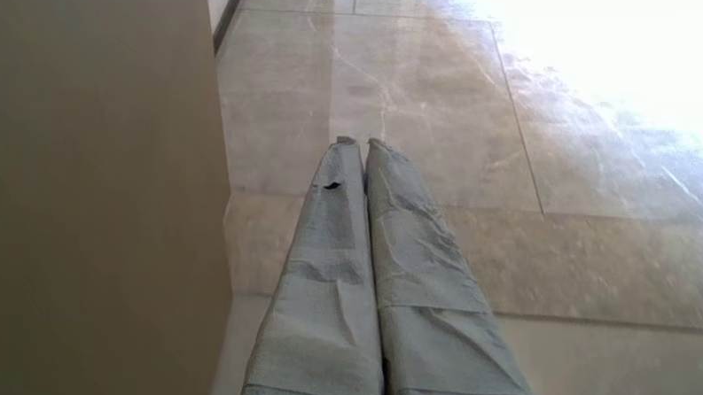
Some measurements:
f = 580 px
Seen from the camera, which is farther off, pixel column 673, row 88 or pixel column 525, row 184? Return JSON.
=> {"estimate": "pixel column 673, row 88"}
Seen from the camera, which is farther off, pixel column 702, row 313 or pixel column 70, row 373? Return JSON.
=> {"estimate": "pixel column 702, row 313"}
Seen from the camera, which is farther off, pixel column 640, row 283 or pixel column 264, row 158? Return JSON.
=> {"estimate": "pixel column 264, row 158"}
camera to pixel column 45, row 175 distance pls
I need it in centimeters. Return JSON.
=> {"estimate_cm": 33.1}
